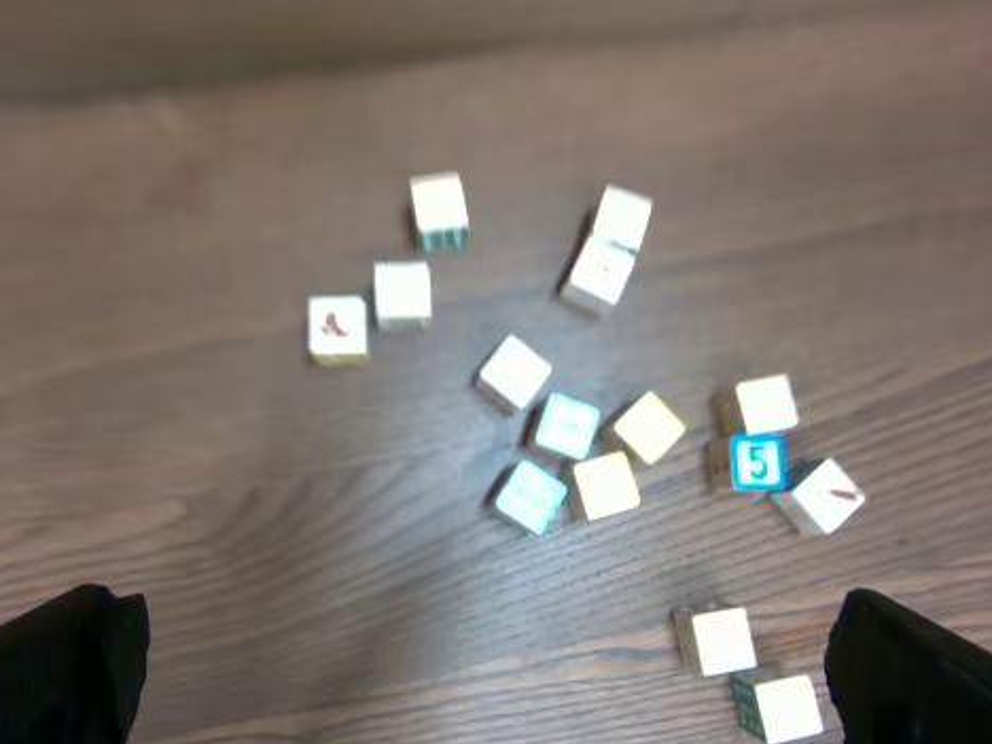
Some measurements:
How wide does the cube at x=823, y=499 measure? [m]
0.038
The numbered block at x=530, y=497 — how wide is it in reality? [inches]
1.2
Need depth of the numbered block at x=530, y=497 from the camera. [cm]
36.9
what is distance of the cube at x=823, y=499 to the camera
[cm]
38.2
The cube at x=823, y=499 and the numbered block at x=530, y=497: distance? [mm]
165
